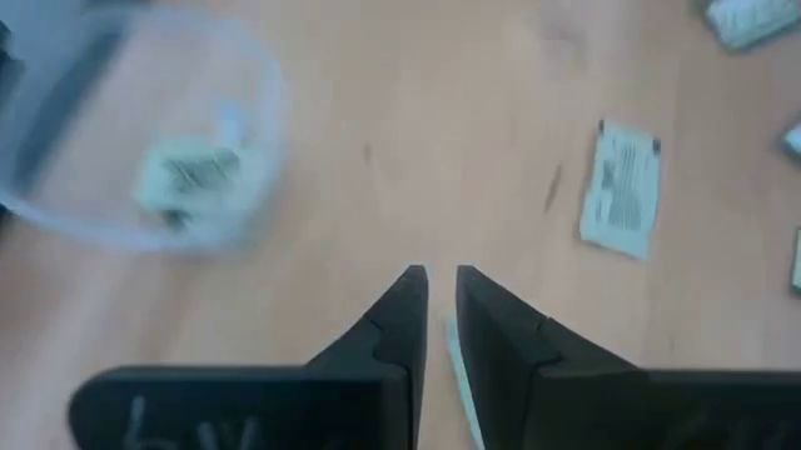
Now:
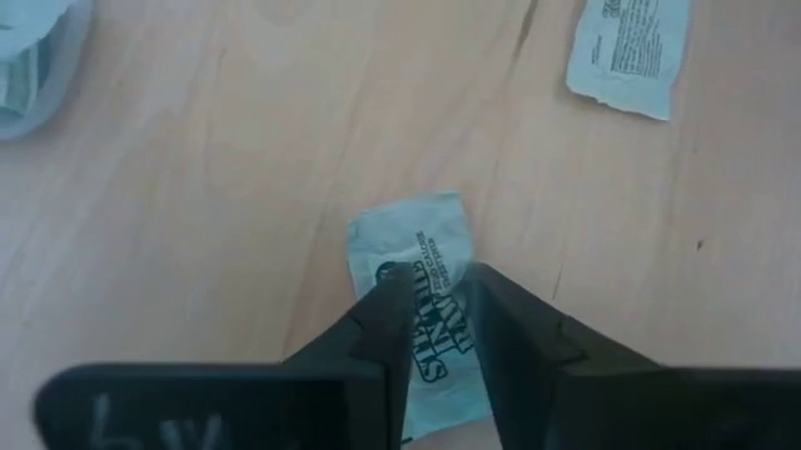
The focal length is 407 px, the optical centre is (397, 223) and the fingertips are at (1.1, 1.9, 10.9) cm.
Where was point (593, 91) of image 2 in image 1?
[597, 239]
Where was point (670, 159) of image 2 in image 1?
[648, 285]
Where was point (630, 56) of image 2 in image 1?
[620, 216]
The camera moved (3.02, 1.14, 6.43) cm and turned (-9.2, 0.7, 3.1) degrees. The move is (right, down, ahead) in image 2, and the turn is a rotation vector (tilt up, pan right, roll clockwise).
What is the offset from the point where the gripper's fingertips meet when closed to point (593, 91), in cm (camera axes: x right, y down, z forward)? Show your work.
In image 1: (597, 239)
Lens distortion: small
Corrected for the turn = (597, 239) rotated by (9.2, -0.7, -3.1) degrees = (591, 163)
Parallax in y = 163 - 91 = 72 px
Pixels from centre = 163 - 223 = -60 px
Depth = (focal length · move down - pixels from centre · move ahead) / parallax = (407 · 1.14 - (-60) · 6.43) / 72 = (463.98 - (-385.8)) / 72 = 849.78 / 72 = 11.8 cm
Right of the camera = (x - centre x) · depth / focal length = (593 - 397) · 11.8 / 407 = 5.7 cm
Down from the camera = (y - centre y) · depth / focal length = (91 - 223) · 11.8 / 407 = -3.8 cm
Offset = (right, down, depth) - fingertips = (5.7, -3.8, 11.8) - (1.1, 1.9, 10.9) = (4.6, -5.7, 0.9) cm
Between the fingers? no
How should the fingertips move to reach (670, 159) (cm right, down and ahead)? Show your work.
In image 1: (648, 285)
Lens distortion: small
Corrected for the turn = (648, 285) rotated by (9.2, -0.7, -3.1) degrees = (640, 206)
Parallax in y = 206 - 159 = 47 px
Pixels from centre = 206 - 223 = -17 px
Depth = (focal length · move down - pixels from centre · move ahead) / parallax = (407 · 1.14 - (-17) · 6.43) / 47 = (463.98 - (-109.31)) / 47 = 573.29 / 47 = 12.2 cm
Right of the camera = (x - centre x) · depth / focal length = (670 - 397) · 12.2 / 407 = 8.2 cm
Down from the camera = (y - centre y) · depth / focal length = (159 - 223) · 12.2 / 407 = -1.9 cm
Offset = (right, down, depth) - fingertips = (8.2, -1.9, 12.2) - (1.1, 1.9, 10.9) = (7.1, -3.8, 1.3) cm
Between the fingers? no
